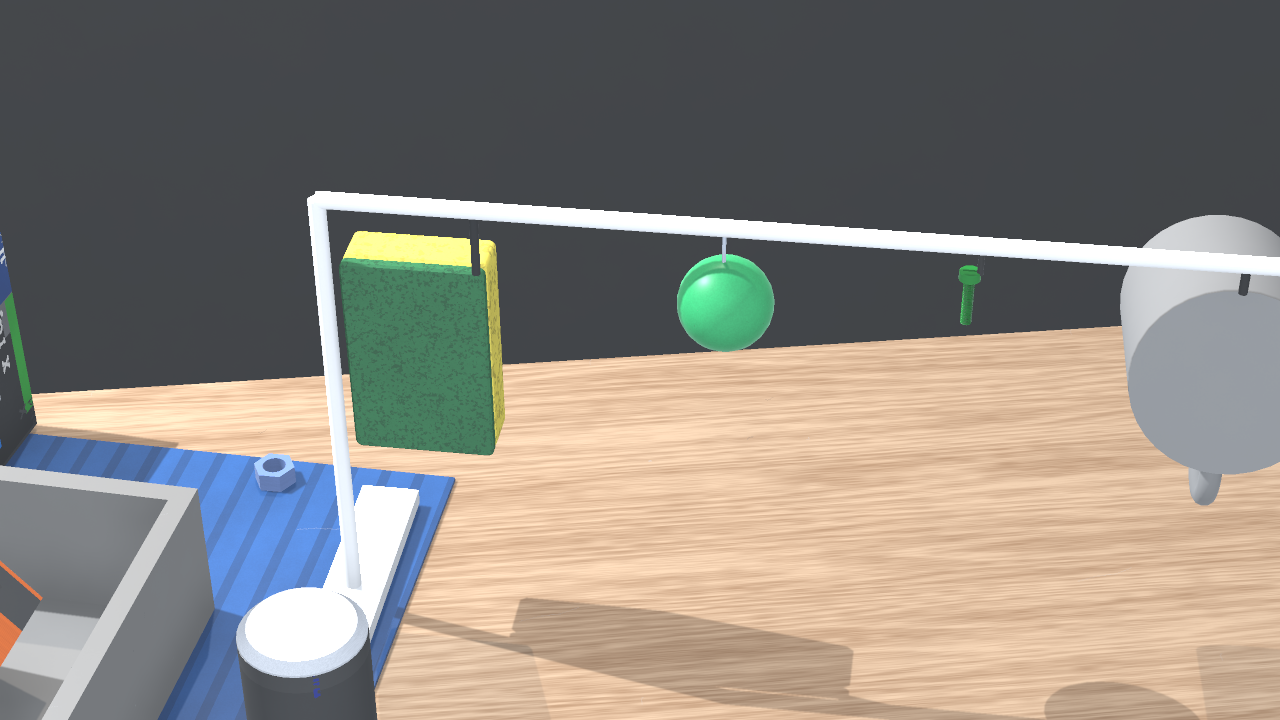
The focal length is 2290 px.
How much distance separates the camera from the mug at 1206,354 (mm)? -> 978
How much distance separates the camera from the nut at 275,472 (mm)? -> 1206
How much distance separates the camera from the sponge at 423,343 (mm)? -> 1039
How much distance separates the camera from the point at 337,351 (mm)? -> 1047
